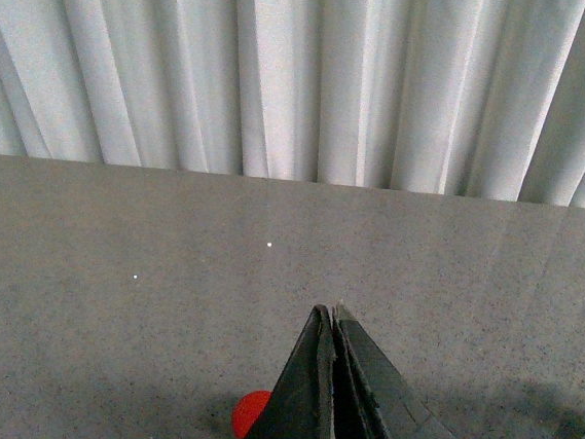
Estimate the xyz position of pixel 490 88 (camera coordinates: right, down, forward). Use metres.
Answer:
(0.300, -0.197, 0.623)

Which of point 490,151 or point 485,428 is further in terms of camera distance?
point 490,151

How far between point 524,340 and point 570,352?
41mm

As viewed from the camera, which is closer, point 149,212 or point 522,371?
point 522,371

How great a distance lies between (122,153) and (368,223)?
447 millimetres

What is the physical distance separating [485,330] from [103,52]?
653mm

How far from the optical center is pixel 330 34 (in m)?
0.593

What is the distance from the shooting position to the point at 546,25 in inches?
21.17

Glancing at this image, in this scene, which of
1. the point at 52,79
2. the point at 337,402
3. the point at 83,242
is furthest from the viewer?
the point at 52,79

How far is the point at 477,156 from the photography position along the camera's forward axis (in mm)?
682

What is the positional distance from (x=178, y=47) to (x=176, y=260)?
1.043 feet

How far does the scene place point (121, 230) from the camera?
0.589m

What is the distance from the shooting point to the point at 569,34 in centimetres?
53.6

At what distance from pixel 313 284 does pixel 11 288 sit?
1.170 ft

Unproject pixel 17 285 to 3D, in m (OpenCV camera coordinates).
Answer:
(-0.327, 0.078, 0.481)

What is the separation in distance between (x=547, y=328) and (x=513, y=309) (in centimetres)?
3.7

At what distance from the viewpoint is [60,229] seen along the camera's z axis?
588mm

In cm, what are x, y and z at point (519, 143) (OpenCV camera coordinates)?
(34.7, -11.6, 62.7)

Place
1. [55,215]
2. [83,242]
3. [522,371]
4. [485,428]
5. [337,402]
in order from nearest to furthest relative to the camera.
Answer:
1. [337,402]
2. [485,428]
3. [522,371]
4. [83,242]
5. [55,215]

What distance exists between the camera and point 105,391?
1.176ft

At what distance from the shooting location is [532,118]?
23.79 inches

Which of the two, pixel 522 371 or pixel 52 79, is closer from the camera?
pixel 522 371

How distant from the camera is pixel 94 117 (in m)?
0.700
